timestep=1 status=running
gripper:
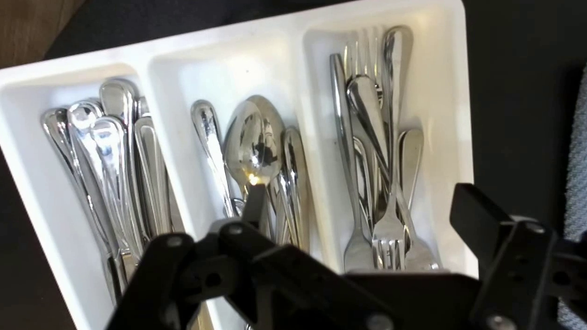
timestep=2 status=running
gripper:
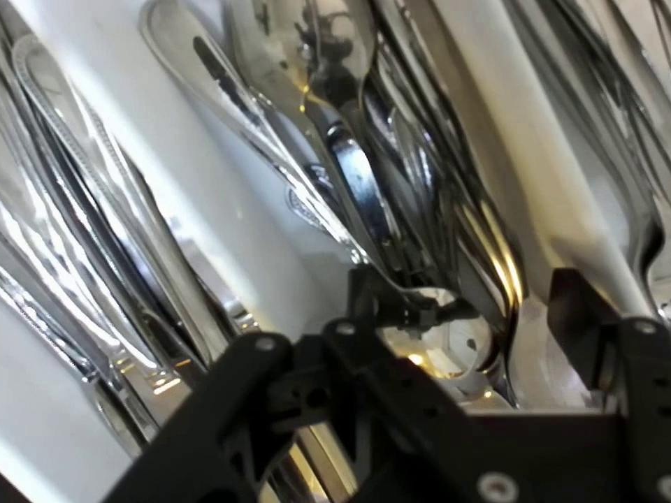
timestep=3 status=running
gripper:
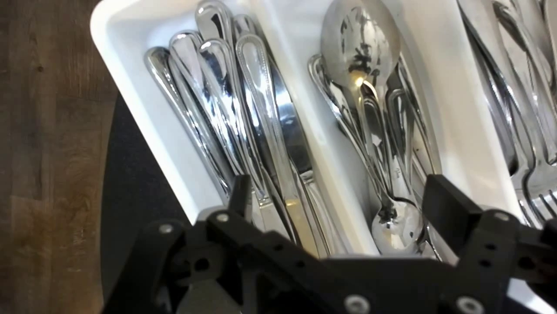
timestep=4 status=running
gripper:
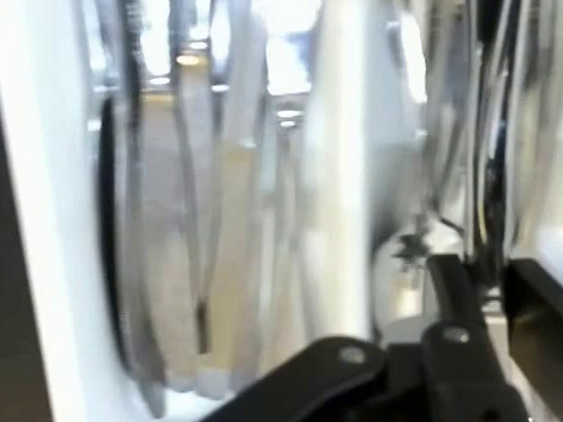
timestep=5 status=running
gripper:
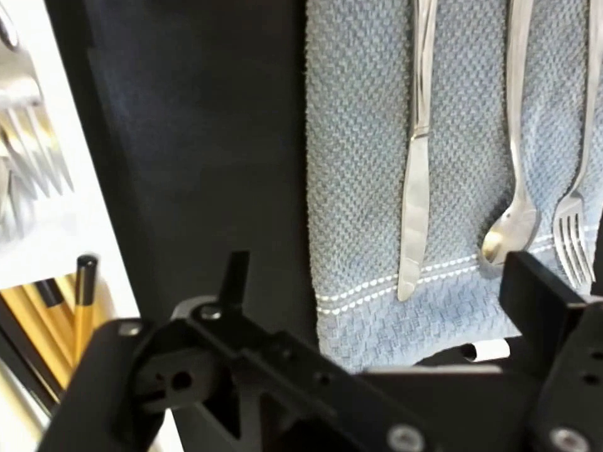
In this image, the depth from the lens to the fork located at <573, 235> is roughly 313 mm.
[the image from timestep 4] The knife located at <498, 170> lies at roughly 253 mm from the camera.
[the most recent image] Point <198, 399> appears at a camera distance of 116 mm.
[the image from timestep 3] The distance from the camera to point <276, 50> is 205 mm.
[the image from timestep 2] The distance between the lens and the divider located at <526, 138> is 139 mm.
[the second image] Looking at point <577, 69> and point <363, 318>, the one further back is point <577, 69>.
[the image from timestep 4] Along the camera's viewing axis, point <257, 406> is 107 mm out.
